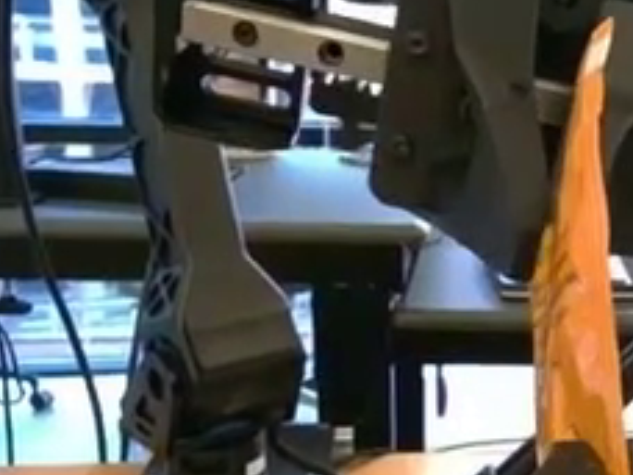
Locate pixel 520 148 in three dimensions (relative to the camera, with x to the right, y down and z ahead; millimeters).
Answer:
(40, -17, 173)

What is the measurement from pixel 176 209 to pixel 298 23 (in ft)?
0.973

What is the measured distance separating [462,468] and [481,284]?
29.0cm

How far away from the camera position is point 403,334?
2.765 feet

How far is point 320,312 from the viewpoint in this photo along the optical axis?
87.2cm

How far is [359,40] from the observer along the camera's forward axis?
221mm

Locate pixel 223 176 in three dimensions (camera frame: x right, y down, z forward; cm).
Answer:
(-4.8, -3.3, 52.7)

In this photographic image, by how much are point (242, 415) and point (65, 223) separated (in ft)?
1.712

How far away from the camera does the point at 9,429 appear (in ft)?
7.723

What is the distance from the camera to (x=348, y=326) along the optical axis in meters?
0.867

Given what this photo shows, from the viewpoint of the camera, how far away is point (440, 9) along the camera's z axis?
19.9 centimetres

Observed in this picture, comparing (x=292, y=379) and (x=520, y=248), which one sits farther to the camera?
(x=292, y=379)

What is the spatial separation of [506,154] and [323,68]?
0.222 feet

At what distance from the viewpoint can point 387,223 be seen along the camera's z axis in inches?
33.01

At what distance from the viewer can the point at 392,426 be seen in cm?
87.4

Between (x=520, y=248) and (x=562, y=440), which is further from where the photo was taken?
(x=520, y=248)

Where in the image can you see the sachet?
(578, 293)

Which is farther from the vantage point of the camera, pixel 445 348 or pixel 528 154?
pixel 445 348
